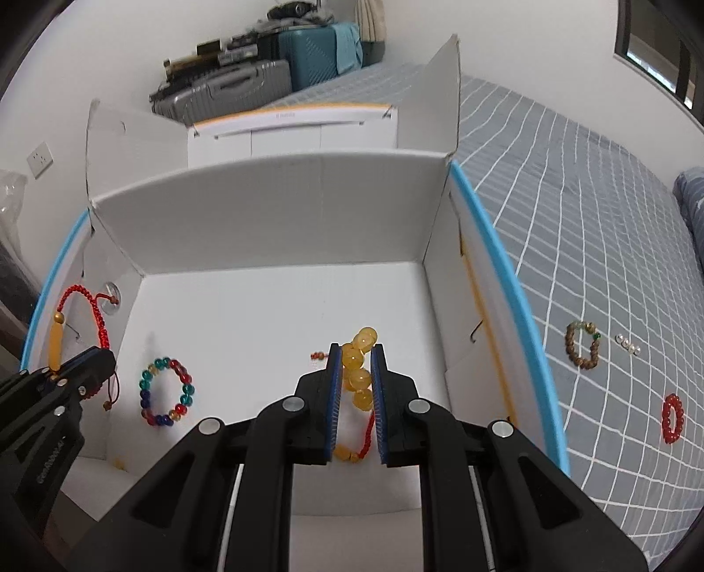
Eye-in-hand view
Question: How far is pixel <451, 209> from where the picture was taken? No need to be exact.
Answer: 7in

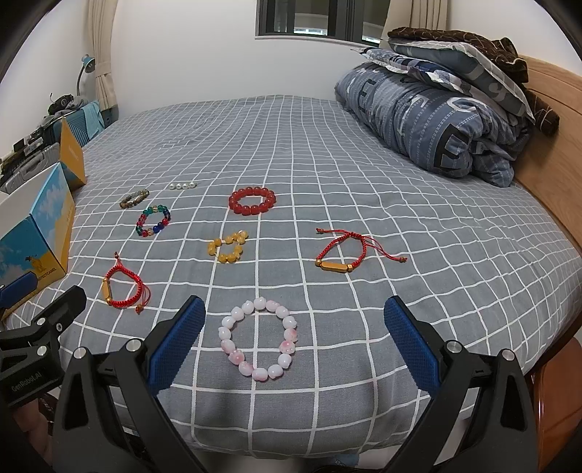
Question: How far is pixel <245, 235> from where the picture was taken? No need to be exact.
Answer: 11in

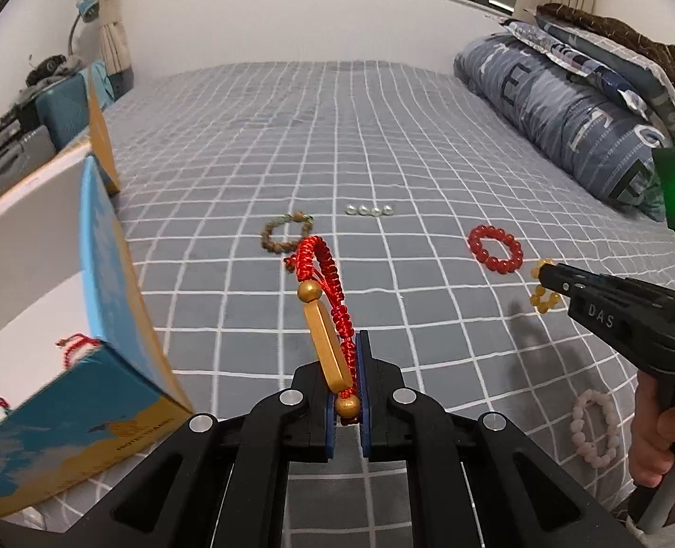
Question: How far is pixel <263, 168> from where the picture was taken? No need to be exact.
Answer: 16in

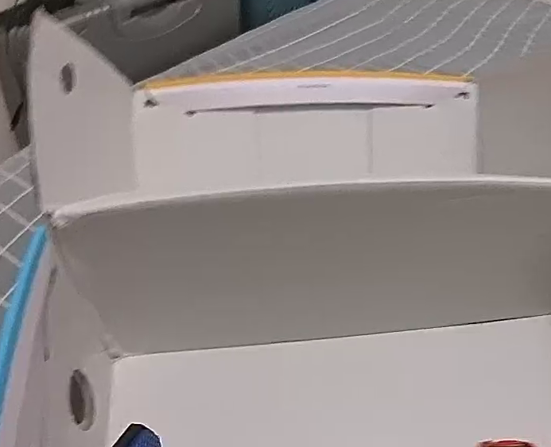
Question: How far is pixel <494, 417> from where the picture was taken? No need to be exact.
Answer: 10in

